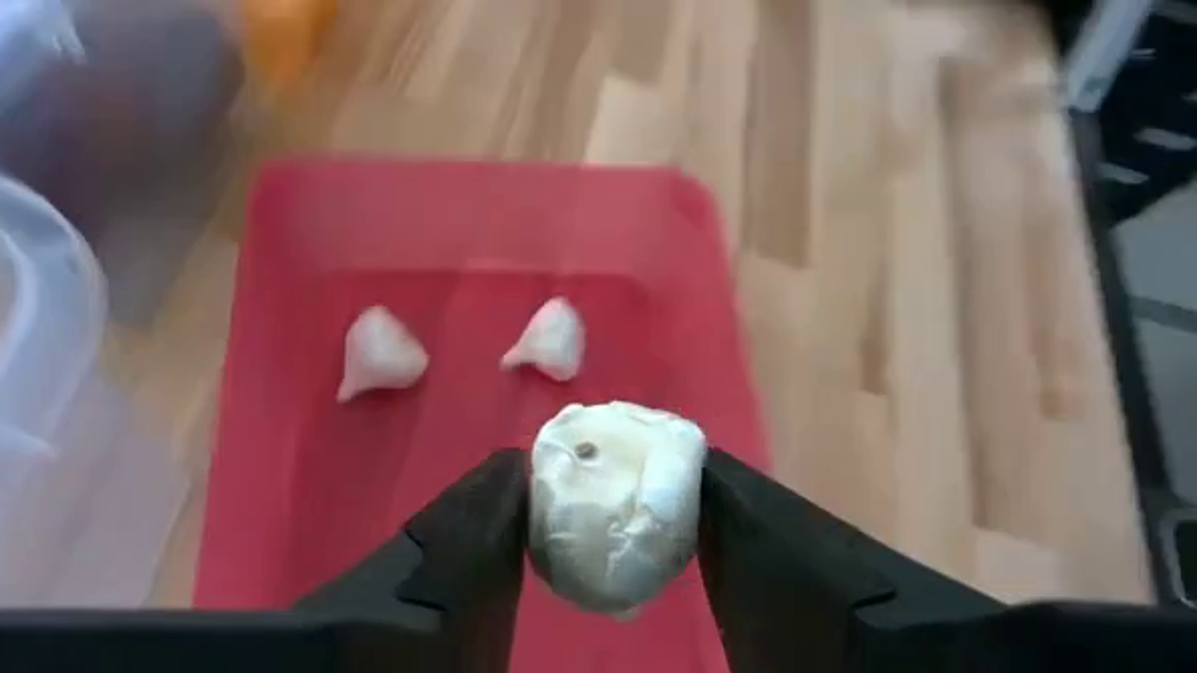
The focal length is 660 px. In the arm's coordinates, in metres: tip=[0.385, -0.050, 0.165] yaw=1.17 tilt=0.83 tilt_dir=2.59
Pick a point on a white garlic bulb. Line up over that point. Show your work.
White garlic bulb: at (617, 456)
Spot straight below the gripper: (617, 482)
Gap right in the picture: about -0.002 m
Gap up in the picture: about 0.000 m
Picture right, in the arm's axes = (cos(yaw), sin(yaw)) = (cos(1.17), sin(1.17)) = (0.390, 0.921)
Picture up, in the arm's axes = (-sin(yaw), cos(yaw)) = (-0.921, 0.390)
Move = gap right * picture right + gap up * picture up = -0.002 * (0.390, 0.921) + 0.000 * (-0.921, 0.390) = (-0.001, -0.002) m
Goal = tip + move = (0.385, -0.050) + (-0.001, -0.002) = (0.384, -0.052) m
Length of the move = sqrt((-0.001)^2 + (-0.002)^2) = 0.002 m
Already lined up (within 0.02 m)? 0.002 < 0.02, so yes
